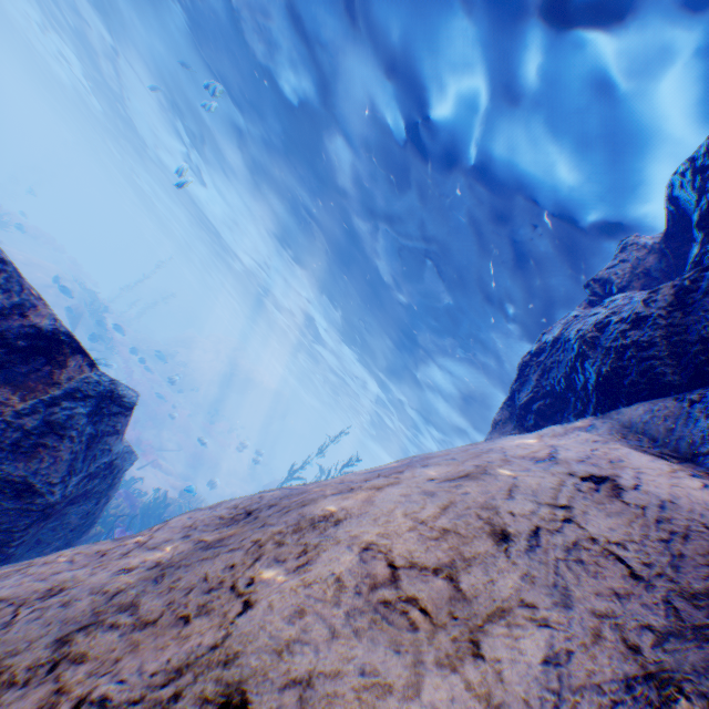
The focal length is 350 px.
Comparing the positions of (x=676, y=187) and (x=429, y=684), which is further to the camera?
(x=676, y=187)

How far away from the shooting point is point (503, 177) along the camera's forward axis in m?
7.06

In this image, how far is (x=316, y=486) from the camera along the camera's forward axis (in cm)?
290

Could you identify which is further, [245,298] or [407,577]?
[245,298]

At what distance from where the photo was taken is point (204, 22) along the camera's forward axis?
35.3 ft

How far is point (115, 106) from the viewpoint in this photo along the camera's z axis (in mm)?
24375

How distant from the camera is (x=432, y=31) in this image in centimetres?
618

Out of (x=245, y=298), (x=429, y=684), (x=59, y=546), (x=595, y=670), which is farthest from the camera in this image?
(x=245, y=298)

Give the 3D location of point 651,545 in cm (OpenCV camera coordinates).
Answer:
(154, 99, 184)

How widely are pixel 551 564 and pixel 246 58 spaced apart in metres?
13.7

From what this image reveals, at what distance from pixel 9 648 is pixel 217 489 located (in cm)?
3105

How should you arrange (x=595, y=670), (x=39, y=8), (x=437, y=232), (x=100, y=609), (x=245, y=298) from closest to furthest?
(x=595, y=670), (x=100, y=609), (x=437, y=232), (x=39, y=8), (x=245, y=298)

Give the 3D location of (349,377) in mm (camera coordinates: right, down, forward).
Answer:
(-391, 1780, 27781)

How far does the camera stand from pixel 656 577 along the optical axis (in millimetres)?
1742

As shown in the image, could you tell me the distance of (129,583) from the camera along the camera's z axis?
1994 millimetres

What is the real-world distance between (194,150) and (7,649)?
22.2 metres

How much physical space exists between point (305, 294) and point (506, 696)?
21303mm

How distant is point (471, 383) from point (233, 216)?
1726cm

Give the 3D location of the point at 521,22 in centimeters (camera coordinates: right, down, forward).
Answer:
(245, -487, 521)

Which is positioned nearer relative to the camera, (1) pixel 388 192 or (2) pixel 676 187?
(2) pixel 676 187

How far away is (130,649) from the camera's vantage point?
1.49m

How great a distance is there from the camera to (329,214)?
13.0 m

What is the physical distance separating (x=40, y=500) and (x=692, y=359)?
18.8 feet
